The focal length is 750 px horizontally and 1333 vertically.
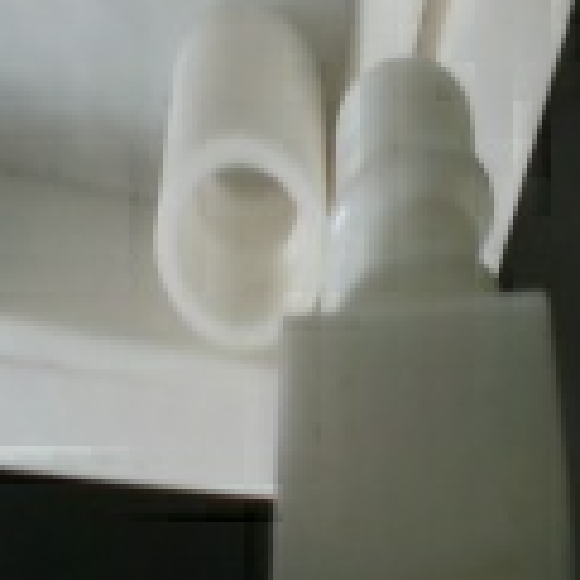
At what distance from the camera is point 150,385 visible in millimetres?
166

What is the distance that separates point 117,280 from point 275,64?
0.044 metres

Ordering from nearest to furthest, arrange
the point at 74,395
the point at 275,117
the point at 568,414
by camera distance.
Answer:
the point at 275,117, the point at 74,395, the point at 568,414

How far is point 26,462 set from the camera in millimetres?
173

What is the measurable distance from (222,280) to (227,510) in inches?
3.16

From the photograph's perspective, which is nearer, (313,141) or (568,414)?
(313,141)

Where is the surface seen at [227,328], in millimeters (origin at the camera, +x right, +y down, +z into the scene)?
(-13, 4, 157)

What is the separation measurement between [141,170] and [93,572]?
96 millimetres

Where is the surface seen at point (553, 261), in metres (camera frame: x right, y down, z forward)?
(0.067, -0.004, 0.187)

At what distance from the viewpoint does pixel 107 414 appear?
0.168m

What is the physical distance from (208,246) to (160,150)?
0.022 meters

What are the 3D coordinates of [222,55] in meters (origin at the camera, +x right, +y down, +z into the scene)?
(-0.013, -0.026, 0.149)

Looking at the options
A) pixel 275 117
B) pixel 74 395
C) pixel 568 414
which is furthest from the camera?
pixel 568 414

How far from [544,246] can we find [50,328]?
11.5cm

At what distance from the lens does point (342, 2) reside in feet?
0.510

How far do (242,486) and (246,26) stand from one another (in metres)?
0.061

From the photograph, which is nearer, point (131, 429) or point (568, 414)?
point (131, 429)

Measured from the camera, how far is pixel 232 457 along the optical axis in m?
0.173

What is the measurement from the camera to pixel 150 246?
17.1cm

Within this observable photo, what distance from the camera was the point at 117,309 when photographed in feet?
0.532

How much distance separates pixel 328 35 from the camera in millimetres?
158

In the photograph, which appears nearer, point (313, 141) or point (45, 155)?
point (313, 141)

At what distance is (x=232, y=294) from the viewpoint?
15.8 centimetres
